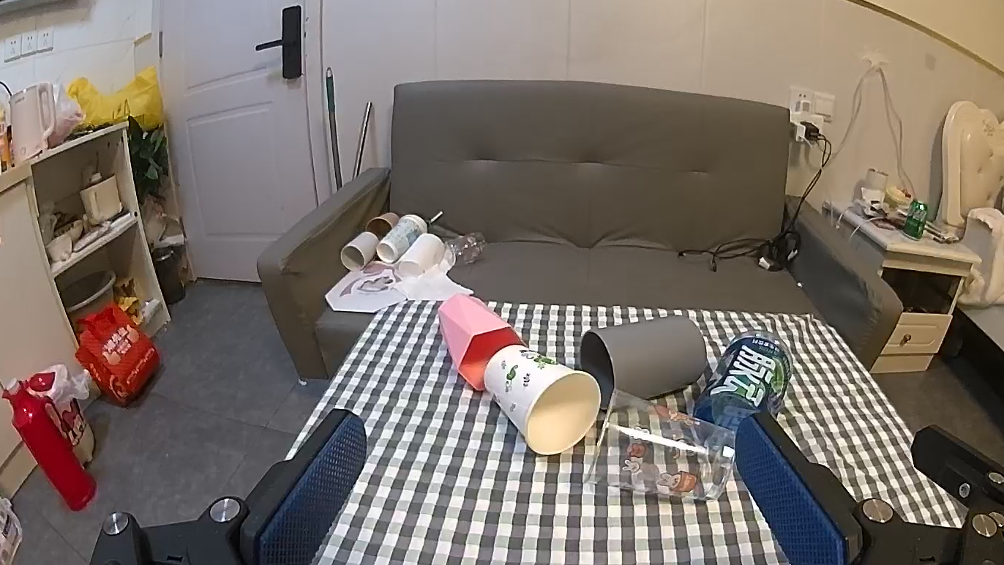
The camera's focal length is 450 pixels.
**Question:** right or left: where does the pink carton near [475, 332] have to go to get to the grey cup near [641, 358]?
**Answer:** right

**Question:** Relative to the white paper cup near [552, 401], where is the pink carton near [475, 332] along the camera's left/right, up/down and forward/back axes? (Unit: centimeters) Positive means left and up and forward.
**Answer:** (6.5, 4.4, 6.2)

